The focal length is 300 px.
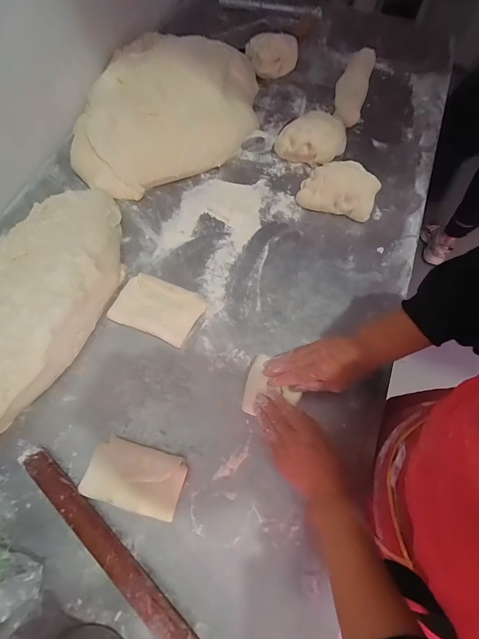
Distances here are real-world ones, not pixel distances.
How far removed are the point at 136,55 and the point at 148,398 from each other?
688mm

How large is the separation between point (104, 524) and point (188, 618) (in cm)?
16.0

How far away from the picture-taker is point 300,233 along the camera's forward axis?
0.596m

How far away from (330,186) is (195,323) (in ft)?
1.222

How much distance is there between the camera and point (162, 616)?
35.8 cm

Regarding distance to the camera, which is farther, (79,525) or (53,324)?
(53,324)

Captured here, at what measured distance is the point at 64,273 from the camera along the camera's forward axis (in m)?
0.478

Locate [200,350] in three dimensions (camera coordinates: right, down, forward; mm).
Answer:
(-66, 52, 506)

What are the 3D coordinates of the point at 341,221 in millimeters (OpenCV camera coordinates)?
(209, -202, 612)

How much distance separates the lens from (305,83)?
2.468 ft

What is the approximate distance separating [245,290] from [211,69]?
1.526 feet

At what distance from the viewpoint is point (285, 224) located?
1.972 ft

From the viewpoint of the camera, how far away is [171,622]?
358mm

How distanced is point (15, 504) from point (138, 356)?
0.260 meters

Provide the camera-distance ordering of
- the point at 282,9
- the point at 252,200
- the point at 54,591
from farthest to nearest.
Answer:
1. the point at 282,9
2. the point at 252,200
3. the point at 54,591

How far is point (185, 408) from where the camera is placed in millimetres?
474

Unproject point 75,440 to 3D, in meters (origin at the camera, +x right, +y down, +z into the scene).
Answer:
(-0.250, 0.185, 0.454)

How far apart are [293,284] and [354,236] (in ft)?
0.538

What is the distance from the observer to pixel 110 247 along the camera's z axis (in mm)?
533

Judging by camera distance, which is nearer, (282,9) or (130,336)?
(130,336)

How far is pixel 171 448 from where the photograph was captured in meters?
0.451

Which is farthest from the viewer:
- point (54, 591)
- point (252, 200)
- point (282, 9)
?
point (282, 9)

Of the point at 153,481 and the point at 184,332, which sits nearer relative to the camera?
the point at 153,481
